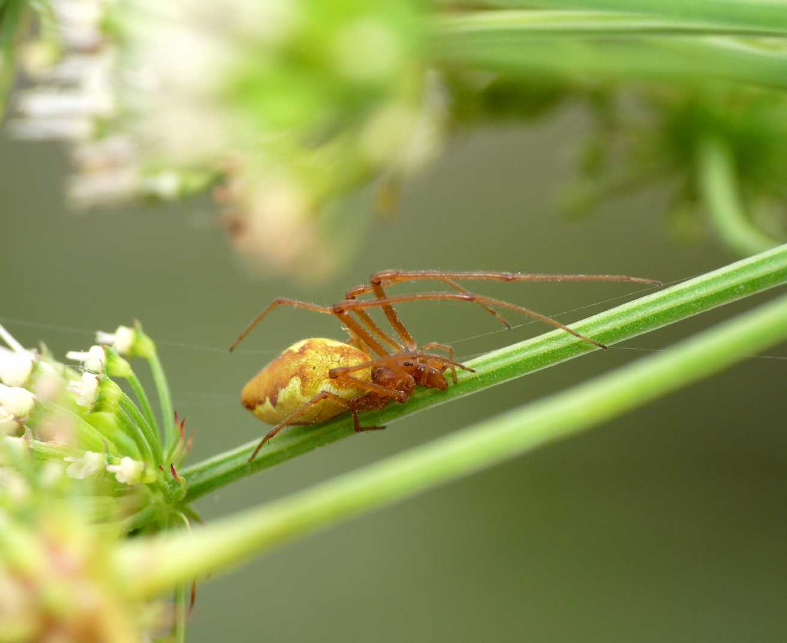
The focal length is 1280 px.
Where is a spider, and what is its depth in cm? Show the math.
Pixel: (375, 352)
Edge pixels: (243, 402), (652, 279)
Apparent size = √((652 - 243)² + (402 - 279)²) = 427 px
True size ≈ 1.8 cm
Depth = focal length × true size / apparent size = 1280 × 1.8 / 427 = 5.4 cm
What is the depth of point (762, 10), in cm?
4.3
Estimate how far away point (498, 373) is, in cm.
4.6
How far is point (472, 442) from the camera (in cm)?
3.3
